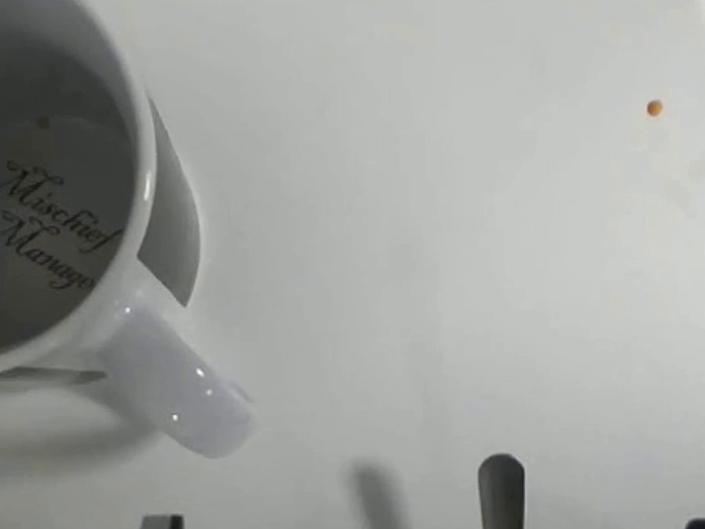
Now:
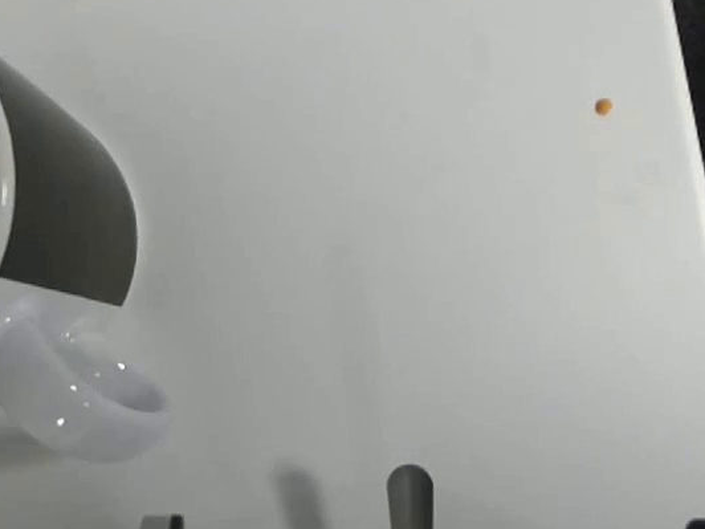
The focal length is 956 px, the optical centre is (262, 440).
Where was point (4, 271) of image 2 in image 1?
[141, 253]
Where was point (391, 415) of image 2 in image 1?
[459, 410]
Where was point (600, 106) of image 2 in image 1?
[652, 108]
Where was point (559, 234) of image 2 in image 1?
[617, 229]
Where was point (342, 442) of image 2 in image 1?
[411, 438]
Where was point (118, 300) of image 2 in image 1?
[185, 298]
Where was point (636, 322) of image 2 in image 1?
[693, 313]
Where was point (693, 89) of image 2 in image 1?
hidden
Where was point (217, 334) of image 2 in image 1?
[281, 334]
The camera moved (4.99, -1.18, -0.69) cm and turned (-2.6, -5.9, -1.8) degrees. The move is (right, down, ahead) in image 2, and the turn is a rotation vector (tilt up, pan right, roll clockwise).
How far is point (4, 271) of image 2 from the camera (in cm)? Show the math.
Same point in image 1: (141, 253)
Lens distortion: small
With the camera's turn undone = (141, 253) rotated by (2.6, 5.9, 1.8) degrees = (246, 207)
Shift in x = 246 - 4 = 242 px
Pixels from centre = 246 - 262 = -16 px
Depth = (focal length × move right - pixels from centre × move ahead) / shift = (956 × 4.99 - (-16) × (-0.69)) / 242 = (4770.44 - 11.04) / 242 = 4759.4 / 242 = 19.7 cm
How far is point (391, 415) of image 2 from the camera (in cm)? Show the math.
Same point in image 1: (459, 410)
Lens distortion: small
With the camera's turn undone = (459, 410) rotated by (2.6, 5.9, 1.8) degrees = (566, 373)
Shift in x = 566 - 391 = 175 px
Pixels from centre = 566 - 262 = 304 px
Depth = (focal length × move right - pixels from centre × move ahead) / shift = (956 × 4.99 - 304 × (-0.69)) / 175 = (4770.44 - (-209.76)) / 175 = 4980.2 / 175 = 28.5 cm
